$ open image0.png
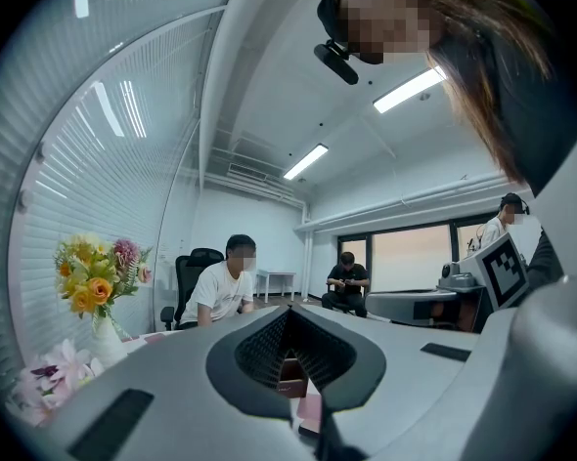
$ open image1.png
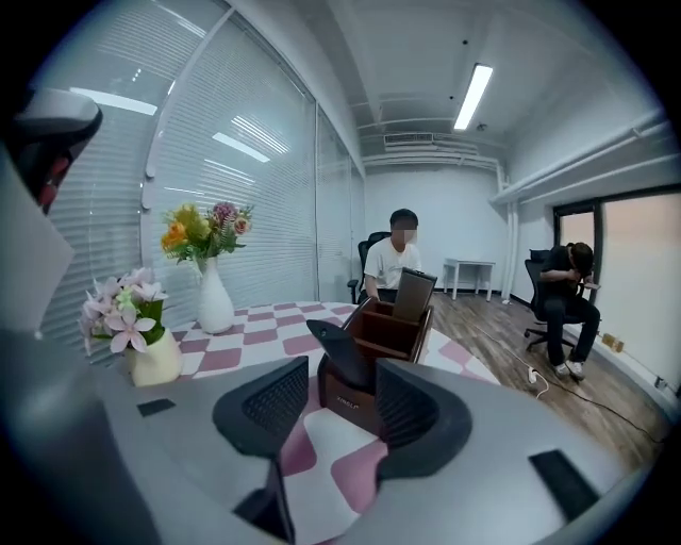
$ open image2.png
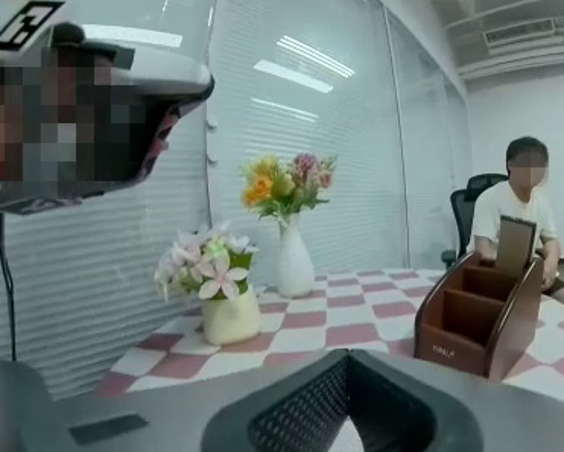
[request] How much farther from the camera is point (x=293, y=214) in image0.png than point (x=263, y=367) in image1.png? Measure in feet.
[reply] 14.1 feet
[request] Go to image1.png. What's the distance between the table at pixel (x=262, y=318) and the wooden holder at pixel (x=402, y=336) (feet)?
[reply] 1.4 feet
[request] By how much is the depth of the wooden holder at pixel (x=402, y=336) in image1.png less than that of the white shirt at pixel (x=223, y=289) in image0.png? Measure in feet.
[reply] 2.3 feet
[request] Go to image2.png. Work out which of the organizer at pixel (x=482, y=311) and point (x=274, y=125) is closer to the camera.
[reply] the organizer at pixel (x=482, y=311)
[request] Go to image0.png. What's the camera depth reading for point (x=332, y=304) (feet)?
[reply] 6.9 feet
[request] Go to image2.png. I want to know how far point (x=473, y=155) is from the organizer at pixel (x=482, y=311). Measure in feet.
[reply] 11.0 feet
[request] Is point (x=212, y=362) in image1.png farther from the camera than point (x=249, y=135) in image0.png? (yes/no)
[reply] no
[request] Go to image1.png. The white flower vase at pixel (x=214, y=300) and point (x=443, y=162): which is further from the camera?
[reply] point (x=443, y=162)
